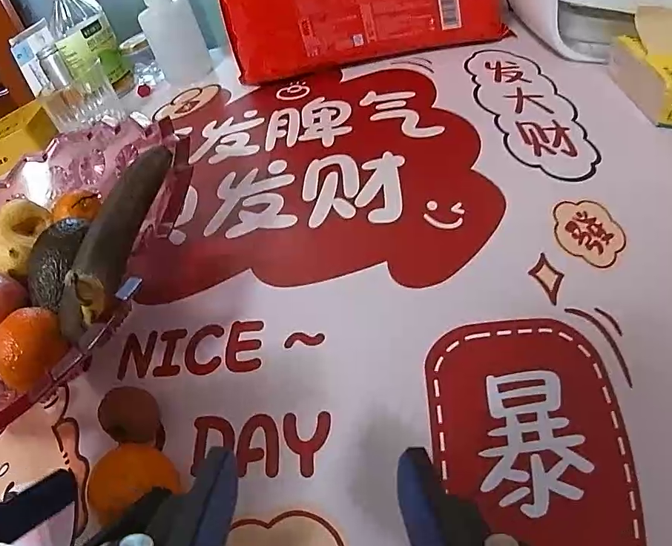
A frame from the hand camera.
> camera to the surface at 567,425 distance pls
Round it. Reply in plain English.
About 18 cm from the camera.
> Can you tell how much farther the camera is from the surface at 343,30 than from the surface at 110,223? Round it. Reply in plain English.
About 16 cm further away.
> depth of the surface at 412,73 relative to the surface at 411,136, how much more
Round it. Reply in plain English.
Close to 7 cm.
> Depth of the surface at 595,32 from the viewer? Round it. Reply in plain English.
The surface at 595,32 sits about 35 cm away.
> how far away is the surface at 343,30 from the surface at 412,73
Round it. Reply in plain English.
About 8 cm.
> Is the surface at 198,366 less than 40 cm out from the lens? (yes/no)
yes
